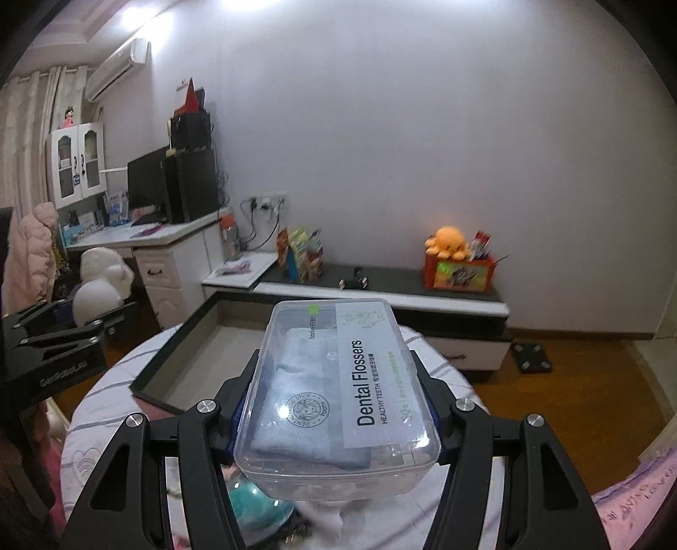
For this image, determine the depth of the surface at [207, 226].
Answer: 123 centimetres
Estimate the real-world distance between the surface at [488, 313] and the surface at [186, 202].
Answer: 150 centimetres
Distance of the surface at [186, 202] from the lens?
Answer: 110 centimetres
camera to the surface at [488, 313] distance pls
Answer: 97 centimetres
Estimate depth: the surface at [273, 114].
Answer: 112 centimetres
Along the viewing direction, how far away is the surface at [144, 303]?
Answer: 185 centimetres
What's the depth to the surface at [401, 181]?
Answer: 117 centimetres
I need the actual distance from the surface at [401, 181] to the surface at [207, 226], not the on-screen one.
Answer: 102 centimetres
